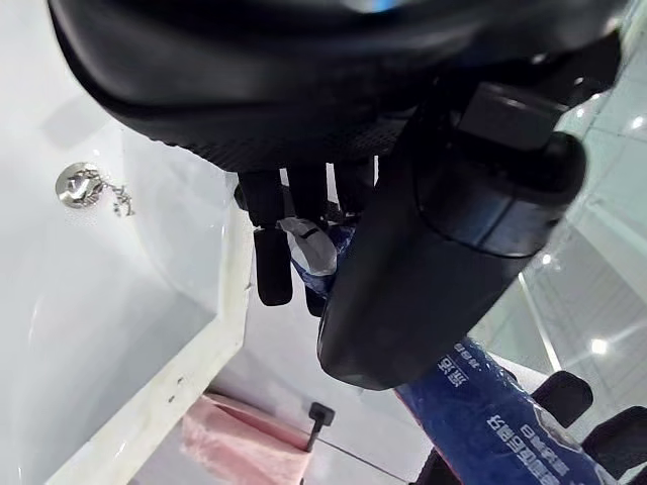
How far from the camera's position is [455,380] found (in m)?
0.09

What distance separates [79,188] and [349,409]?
59.5 cm

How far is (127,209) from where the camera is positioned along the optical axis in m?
0.43

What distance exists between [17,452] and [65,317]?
14.8 centimetres

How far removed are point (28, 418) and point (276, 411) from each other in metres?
0.49

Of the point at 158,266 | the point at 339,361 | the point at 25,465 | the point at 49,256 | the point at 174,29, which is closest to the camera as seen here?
the point at 174,29

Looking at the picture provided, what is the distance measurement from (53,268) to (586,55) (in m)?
0.50

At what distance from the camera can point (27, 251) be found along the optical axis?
33.7 cm

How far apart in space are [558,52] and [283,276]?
0.12 m

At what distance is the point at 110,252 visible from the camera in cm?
43.1

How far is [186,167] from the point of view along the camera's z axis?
0.40 m

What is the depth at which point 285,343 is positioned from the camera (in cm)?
63.4

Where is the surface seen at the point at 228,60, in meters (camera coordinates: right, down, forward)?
(-0.016, -0.029, 0.046)

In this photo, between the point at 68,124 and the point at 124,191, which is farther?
the point at 124,191

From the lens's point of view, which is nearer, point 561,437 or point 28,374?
point 561,437

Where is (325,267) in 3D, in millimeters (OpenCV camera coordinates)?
(-4, 4, 101)

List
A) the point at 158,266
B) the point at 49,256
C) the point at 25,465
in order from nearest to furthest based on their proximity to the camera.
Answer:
1. the point at 25,465
2. the point at 49,256
3. the point at 158,266

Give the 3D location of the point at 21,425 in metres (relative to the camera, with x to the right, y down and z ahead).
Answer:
(-0.324, 0.174, 0.305)

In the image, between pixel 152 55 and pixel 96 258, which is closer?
pixel 152 55

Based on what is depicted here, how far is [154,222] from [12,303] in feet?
0.58

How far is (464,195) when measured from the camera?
0.04 meters

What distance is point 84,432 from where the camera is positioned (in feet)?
1.12

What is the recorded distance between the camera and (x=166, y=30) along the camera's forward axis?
43 millimetres
